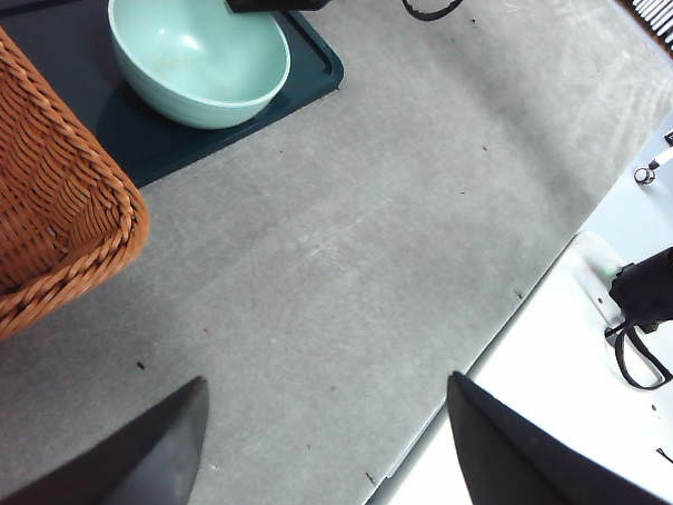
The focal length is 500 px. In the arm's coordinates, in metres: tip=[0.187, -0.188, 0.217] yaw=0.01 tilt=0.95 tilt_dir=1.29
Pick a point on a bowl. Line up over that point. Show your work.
Bowl: at (206, 63)
Spot straight below the gripper: (203, 491)
Offset right in the image ~ -0.038 m
Offset up in the image ~ 0.303 m
Image right, in the arm's axes = (cos(yaw), sin(yaw)) = (cos(0.01), sin(0.01)) = (1.000, 0.010)
Image up, in the arm's axes = (-sin(yaw), cos(yaw)) = (-0.010, 1.000)
Move = offset right * image right + offset up * image up = -0.038 * (1.000, 0.010) + 0.303 * (-0.010, 1.000) = (-0.041, 0.303) m
Target = tip + move = (0.187, -0.188) + (-0.041, 0.303) = (0.146, 0.115) m
Length of the move = sqrt((-0.041)**2 + 0.303**2) = 0.306 m
Lined up before moving (within 0.02 m)? 0.306 >= 0.02, so no
